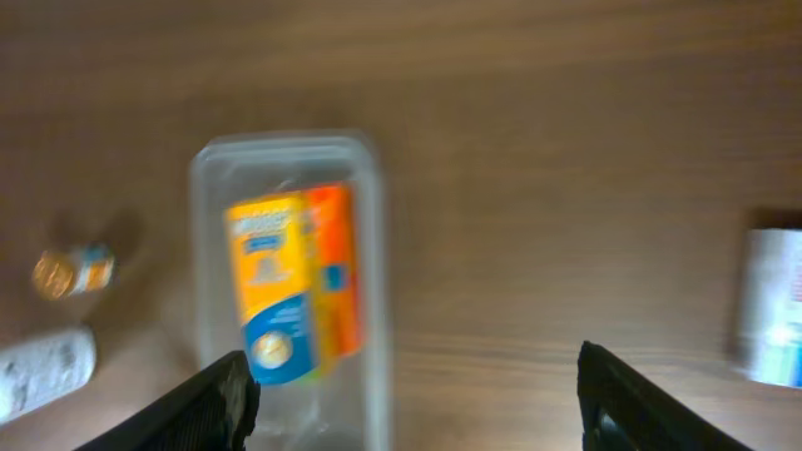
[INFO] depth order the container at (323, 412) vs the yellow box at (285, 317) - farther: The container.
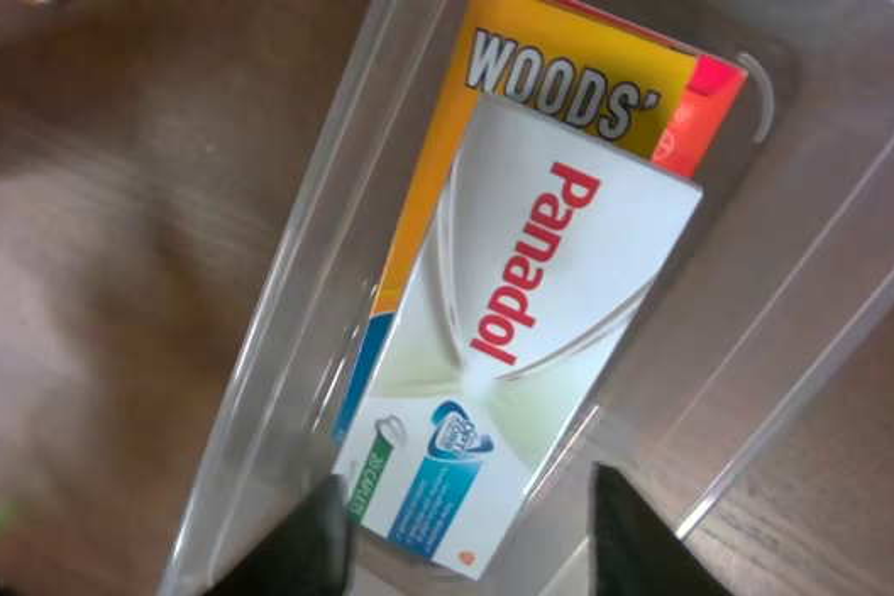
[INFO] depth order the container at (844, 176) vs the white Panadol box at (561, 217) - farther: The container.
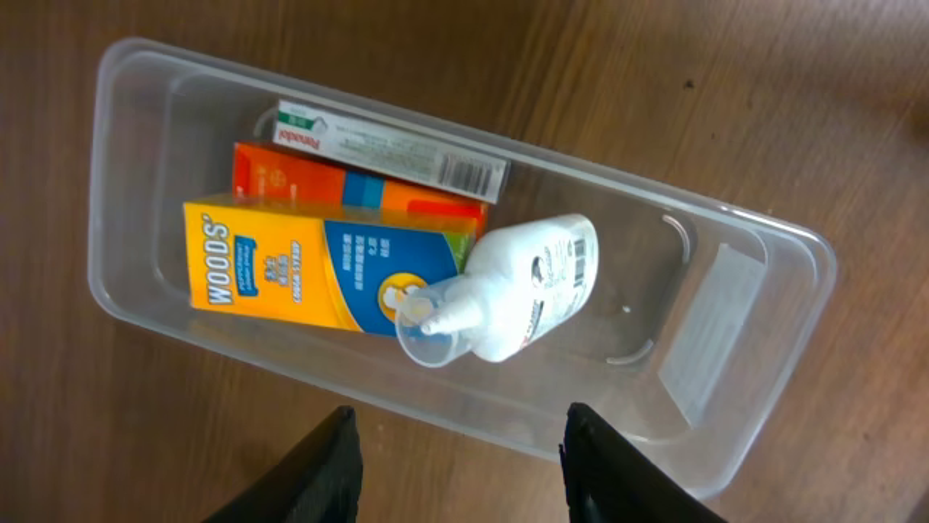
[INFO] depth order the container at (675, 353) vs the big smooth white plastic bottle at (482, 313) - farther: The container.
